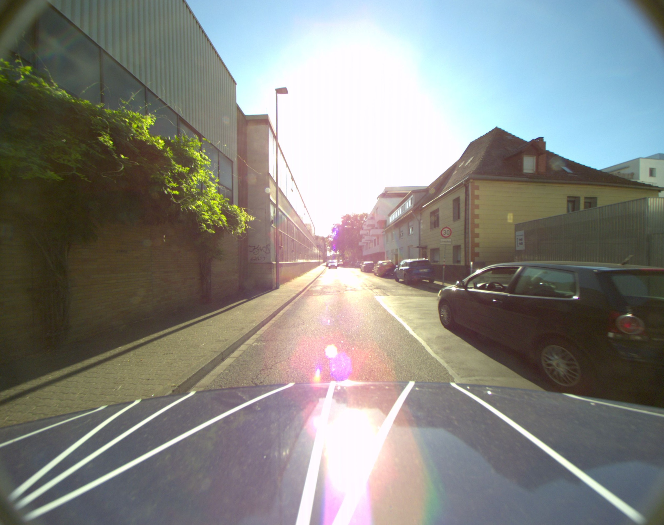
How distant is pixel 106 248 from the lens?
460cm

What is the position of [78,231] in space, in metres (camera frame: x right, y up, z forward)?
(-4.35, 0.57, 3.98)

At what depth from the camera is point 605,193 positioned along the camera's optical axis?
14788mm

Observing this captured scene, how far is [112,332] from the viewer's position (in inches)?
184

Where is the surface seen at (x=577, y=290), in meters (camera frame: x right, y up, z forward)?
(2.71, -0.28, 2.59)

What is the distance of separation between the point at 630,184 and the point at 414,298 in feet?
61.6

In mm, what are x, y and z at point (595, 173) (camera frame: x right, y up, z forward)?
(17204, 6013, 15301)

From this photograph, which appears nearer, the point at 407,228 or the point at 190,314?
the point at 190,314

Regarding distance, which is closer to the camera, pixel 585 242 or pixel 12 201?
pixel 12 201

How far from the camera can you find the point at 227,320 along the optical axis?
6.25m

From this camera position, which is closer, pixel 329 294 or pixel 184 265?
pixel 184 265

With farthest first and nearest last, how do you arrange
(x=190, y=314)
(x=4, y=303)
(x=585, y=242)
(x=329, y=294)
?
(x=329, y=294), (x=585, y=242), (x=190, y=314), (x=4, y=303)

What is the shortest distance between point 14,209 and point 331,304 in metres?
7.67

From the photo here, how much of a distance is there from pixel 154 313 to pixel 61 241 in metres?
2.58

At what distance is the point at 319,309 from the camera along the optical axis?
815cm

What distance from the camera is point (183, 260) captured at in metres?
6.78

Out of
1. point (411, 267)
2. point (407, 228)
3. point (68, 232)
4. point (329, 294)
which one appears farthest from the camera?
point (407, 228)

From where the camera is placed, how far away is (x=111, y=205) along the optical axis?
3.93 metres

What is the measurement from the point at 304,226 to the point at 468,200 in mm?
18400

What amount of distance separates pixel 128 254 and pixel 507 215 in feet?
56.2

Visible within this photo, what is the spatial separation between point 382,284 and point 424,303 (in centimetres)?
526

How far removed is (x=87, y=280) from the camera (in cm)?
424

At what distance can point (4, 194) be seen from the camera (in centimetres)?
279
